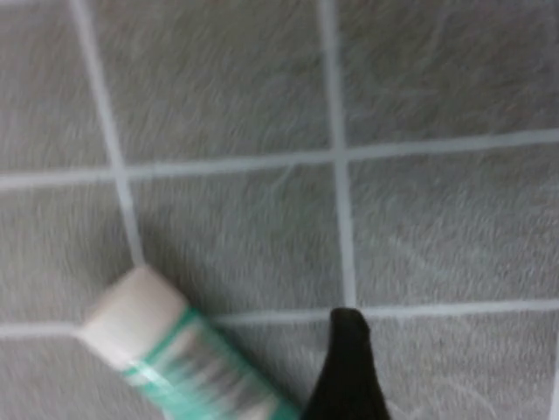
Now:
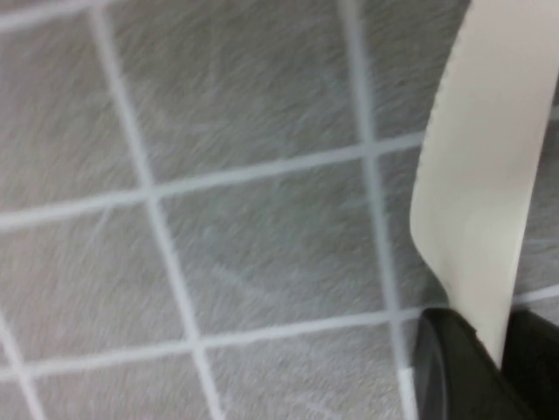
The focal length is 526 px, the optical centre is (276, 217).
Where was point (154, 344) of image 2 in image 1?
[304, 311]
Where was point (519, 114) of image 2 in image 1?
out of view
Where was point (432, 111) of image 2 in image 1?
out of view
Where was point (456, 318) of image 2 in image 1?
on the gripper
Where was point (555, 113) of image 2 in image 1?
out of view
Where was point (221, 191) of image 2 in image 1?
[416, 164]
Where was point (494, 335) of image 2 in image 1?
out of view
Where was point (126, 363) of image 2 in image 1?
[270, 327]
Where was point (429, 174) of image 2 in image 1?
out of view
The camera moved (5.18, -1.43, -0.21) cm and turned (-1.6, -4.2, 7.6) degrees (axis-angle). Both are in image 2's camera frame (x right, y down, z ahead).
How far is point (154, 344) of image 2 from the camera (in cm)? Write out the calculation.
In image 1: (304, 311)
Lens distortion: small
Corrected for the turn = (304, 311) rotated by (1.6, 4.2, -7.6) degrees = (354, 289)
Shift in x = 354 − 154 = 200 px
Pixels from centre = 354 − 276 = 78 px
Depth = (focal length × move right − pixels from centre × move ahead) / shift = (526 × 5.18 − 78 × (-0.21)) / 200 = (2724.68 − (-16.38)) / 200 = 2741.06 / 200 = 13.7 cm
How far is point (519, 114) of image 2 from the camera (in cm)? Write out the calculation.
In image 1: out of view, so can't triangulate
Depth ≈ 11.1 cm
